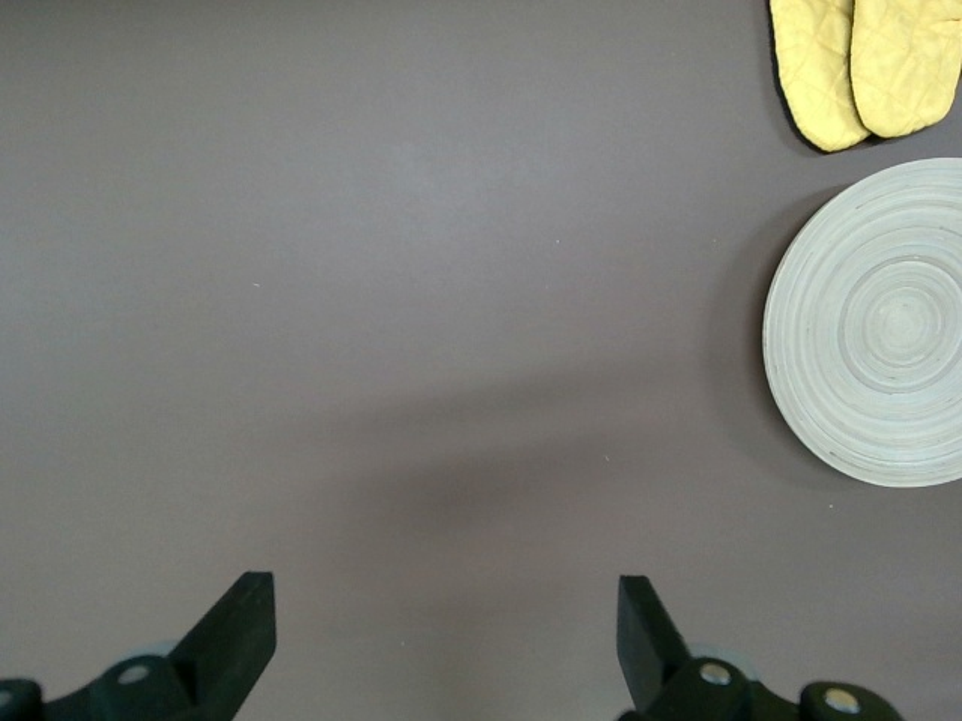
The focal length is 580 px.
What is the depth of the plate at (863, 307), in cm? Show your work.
Physical size ≈ 27.9 cm
Opposite edges: (862, 181), (862, 479)
Size in pixels = 479 − 181 = 298 px
Distance from the camera = focal length × physical size / size in pixels = 580 × 27.9 / 298 = 54.3 cm
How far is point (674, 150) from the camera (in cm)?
52.2
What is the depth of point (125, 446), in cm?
55.4
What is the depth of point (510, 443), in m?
0.561
